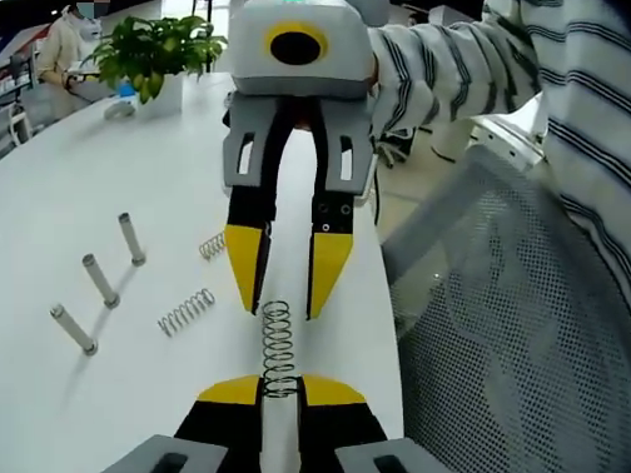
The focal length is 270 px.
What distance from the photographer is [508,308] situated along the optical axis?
0.170 meters

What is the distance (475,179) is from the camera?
0.231 metres

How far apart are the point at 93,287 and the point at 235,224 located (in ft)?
0.627

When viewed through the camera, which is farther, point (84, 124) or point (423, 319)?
point (84, 124)

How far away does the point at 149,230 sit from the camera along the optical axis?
264 millimetres

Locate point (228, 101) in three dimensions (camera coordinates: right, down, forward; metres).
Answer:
(-0.250, -0.412, 0.696)

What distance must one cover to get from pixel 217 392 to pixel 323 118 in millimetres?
147

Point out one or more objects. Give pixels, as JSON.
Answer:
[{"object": "coil", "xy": [278, 342]}]

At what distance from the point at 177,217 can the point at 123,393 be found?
0.214 meters

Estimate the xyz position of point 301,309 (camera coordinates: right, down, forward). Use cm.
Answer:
(-1.2, 6.4, 22.5)

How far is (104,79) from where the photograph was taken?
470 mm

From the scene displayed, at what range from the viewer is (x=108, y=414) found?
113 mm

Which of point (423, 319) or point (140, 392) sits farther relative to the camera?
point (423, 319)

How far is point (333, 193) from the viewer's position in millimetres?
140

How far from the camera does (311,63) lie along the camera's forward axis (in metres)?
0.111

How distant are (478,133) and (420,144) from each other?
95.0 centimetres

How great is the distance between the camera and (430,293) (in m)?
0.256
